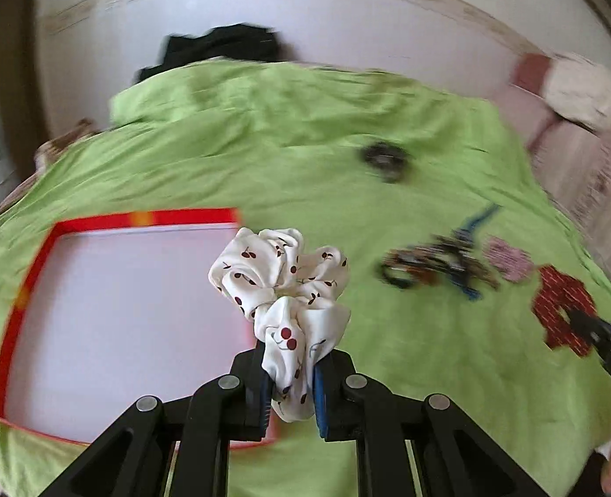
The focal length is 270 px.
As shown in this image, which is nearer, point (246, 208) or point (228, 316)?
point (228, 316)

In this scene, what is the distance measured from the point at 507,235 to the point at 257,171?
1.594ft

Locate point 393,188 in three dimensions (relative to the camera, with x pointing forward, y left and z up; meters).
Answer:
(0.467, -0.160, 0.110)

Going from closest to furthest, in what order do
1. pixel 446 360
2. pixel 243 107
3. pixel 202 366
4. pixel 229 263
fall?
pixel 229 263 < pixel 202 366 < pixel 446 360 < pixel 243 107

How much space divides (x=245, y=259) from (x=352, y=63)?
2.869ft

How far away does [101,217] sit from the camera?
268mm

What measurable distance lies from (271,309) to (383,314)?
201 millimetres

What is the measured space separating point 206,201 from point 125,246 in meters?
0.138

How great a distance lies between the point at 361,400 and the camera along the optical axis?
0.068m

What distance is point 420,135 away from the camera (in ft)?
1.785

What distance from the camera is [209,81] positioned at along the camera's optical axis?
0.513m

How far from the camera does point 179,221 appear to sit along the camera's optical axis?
0.307 metres

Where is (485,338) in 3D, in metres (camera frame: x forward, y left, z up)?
(0.250, -0.209, -0.100)

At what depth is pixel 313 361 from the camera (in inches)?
3.44

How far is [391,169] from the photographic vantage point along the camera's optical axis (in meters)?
0.468

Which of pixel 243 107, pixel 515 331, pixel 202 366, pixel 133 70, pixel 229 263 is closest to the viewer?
pixel 229 263

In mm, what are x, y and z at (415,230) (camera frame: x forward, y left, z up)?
(384, -165, 29)

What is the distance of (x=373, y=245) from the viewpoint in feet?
1.126

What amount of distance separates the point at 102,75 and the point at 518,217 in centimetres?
134.8

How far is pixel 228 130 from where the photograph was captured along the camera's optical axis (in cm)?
50.1

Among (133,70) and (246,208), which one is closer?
(246,208)

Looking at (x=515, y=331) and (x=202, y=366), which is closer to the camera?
(x=202, y=366)

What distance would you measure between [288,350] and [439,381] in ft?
0.664
